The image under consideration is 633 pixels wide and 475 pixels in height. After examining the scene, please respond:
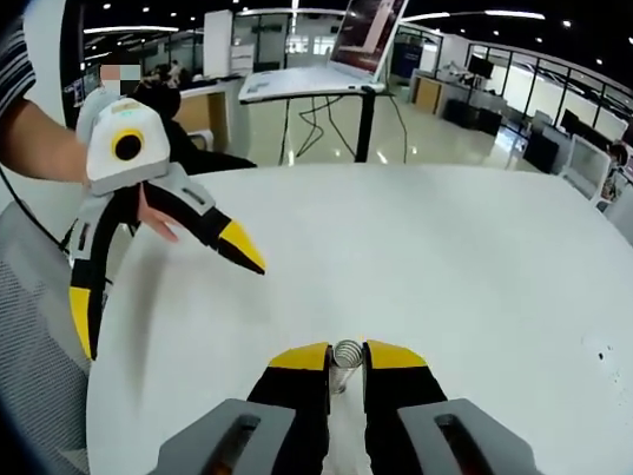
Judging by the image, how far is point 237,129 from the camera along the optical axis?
200.6 cm

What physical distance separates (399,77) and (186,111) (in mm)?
4509

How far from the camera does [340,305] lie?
0.229 m

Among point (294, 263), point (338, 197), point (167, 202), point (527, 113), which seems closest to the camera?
point (167, 202)

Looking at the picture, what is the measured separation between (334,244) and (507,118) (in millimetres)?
5465

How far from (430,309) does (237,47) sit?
17.373 feet

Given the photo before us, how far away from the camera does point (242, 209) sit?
34.6 centimetres

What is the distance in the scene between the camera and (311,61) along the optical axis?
12.770 ft

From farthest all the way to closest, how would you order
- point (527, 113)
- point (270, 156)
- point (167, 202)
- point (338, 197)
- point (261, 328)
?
point (527, 113), point (270, 156), point (338, 197), point (261, 328), point (167, 202)

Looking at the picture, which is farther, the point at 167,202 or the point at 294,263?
the point at 294,263

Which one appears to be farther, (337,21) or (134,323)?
(337,21)

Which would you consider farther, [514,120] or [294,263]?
[514,120]

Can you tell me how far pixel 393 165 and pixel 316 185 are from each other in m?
0.178

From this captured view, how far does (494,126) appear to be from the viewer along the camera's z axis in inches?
136.43

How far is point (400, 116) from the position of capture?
3.663 meters

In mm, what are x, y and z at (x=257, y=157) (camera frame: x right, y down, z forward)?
(-542, -721, 2140)

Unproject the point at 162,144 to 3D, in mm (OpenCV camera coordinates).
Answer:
(-124, -72, 160)

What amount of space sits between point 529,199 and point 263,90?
59.9 centimetres

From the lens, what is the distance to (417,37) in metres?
3.656

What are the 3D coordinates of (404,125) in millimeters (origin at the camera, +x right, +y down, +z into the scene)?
(1304, -1695, 3323)

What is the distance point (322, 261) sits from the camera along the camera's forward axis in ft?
0.895

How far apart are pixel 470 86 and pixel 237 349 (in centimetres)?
527.7

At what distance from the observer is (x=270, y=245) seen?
0.952ft
